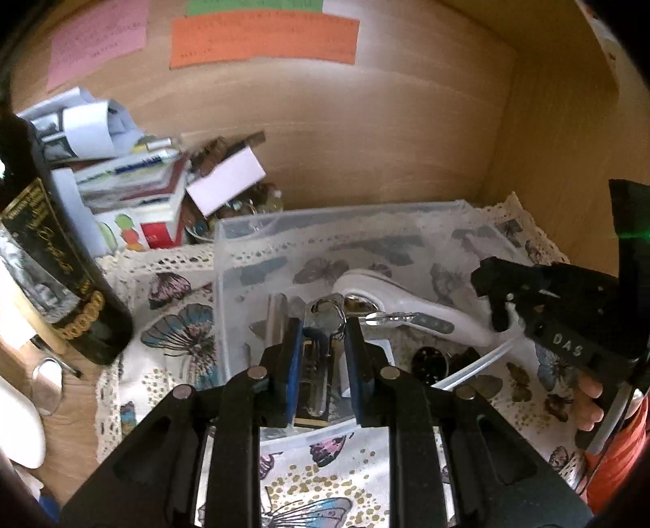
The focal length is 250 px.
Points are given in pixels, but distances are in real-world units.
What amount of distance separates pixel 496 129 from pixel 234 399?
52.0 centimetres

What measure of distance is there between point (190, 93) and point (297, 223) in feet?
0.618

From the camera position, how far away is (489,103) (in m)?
0.293

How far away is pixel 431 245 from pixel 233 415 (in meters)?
0.296

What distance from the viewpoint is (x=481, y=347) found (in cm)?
17.7

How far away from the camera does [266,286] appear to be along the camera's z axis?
0.736 ft

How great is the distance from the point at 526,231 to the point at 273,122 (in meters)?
0.428

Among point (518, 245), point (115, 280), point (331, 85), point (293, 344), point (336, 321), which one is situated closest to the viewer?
point (293, 344)

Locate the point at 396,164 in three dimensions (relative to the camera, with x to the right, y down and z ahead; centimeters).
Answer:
(10.5, -14.4, 33.9)

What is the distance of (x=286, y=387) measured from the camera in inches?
2.88

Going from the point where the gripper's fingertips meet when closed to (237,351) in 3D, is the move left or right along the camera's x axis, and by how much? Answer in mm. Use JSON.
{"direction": "left", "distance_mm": 66}

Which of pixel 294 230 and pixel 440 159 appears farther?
pixel 440 159

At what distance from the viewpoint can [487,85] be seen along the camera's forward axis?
10.48 inches

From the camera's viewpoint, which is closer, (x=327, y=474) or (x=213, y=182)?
(x=327, y=474)

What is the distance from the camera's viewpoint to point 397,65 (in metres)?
0.232

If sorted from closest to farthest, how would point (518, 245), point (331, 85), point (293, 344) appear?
1. point (293, 344)
2. point (331, 85)
3. point (518, 245)

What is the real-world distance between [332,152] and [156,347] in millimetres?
290

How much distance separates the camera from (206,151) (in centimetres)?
20.3

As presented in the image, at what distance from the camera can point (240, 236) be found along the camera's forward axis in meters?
0.212

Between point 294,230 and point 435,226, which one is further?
point 435,226

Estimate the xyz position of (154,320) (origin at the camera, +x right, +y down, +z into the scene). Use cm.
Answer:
(-14.4, 4.9, 17.1)

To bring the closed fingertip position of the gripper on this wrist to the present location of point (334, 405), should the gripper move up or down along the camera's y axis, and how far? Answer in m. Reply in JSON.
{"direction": "down", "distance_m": 0.064}

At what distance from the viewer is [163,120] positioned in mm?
197

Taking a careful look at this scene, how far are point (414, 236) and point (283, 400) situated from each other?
0.912 feet

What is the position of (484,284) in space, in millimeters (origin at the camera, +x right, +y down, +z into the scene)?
(116, 16, 155)

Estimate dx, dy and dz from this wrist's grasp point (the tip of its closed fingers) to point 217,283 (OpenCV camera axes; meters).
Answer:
(-0.061, -0.023, 0.002)

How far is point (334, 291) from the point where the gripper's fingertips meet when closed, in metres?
0.066
